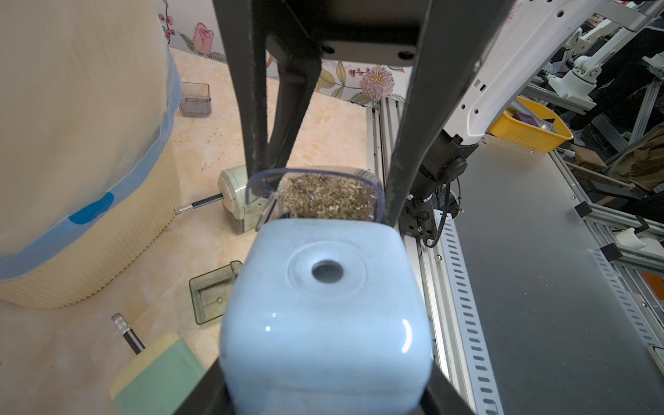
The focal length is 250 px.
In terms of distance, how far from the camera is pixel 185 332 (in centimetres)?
27.4

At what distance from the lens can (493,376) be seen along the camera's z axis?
348 millimetres

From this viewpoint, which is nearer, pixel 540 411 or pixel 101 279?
pixel 101 279

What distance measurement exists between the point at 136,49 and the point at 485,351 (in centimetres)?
50.6

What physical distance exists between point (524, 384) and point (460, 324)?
0.104 metres

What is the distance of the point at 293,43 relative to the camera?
0.332 ft

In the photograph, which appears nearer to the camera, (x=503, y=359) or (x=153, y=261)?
(x=153, y=261)

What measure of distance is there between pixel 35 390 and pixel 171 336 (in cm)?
14.5

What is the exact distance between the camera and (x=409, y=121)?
0.077 metres

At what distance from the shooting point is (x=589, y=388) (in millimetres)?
379

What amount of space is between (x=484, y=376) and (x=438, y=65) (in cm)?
41.3

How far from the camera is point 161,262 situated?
0.999 feet

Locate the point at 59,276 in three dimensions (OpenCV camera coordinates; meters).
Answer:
(-0.244, 0.058, 0.215)

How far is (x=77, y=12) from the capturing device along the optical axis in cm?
12.7

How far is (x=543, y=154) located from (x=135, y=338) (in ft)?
3.294

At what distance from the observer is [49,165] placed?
0.500 ft

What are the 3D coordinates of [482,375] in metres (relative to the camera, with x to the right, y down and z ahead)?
(0.203, 0.213, 0.344)

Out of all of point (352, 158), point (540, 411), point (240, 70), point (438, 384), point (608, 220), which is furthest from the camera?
point (608, 220)

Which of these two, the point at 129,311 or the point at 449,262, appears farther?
the point at 449,262

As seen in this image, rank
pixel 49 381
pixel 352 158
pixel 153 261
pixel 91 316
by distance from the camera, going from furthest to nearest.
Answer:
pixel 352 158 → pixel 153 261 → pixel 91 316 → pixel 49 381

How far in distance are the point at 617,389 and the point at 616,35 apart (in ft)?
3.731

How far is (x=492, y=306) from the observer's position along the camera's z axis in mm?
409

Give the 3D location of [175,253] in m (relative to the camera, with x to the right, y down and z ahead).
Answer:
(-0.202, 0.055, 0.315)
